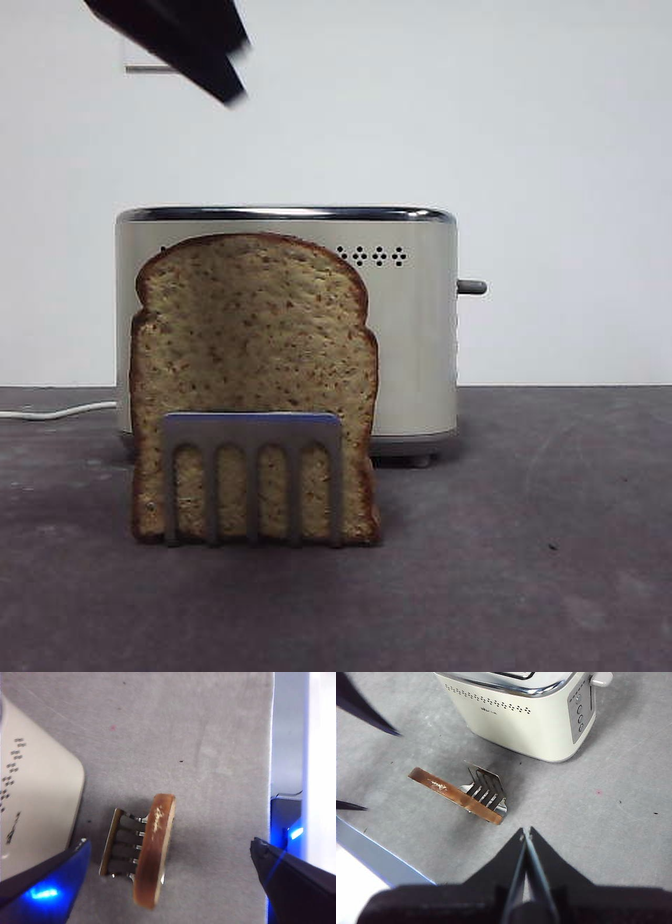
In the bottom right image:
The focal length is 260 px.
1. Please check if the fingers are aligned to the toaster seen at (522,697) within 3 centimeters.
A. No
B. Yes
A
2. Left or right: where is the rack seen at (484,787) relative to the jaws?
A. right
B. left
B
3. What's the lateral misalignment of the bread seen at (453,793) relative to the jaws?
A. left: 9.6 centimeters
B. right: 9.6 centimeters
A
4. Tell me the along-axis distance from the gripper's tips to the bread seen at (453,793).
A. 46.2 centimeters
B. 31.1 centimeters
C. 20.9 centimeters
C
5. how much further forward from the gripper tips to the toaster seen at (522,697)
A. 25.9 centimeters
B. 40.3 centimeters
A
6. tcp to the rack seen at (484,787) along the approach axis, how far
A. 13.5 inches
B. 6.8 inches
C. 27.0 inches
A
